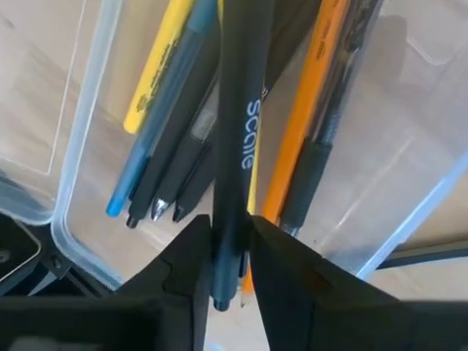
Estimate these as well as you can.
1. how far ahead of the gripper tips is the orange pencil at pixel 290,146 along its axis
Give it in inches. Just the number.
0.7
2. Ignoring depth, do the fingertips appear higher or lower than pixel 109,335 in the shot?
higher
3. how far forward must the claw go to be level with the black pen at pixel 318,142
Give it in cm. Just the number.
1.8
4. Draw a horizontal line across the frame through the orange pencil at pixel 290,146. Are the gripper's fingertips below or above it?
below
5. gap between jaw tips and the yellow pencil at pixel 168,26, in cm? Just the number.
8.5
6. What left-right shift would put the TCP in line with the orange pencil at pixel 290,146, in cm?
2.3 to the right
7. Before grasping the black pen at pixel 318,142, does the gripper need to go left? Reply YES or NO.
NO
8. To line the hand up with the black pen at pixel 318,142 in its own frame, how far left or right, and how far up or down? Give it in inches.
1.3 to the right; 1.0 up
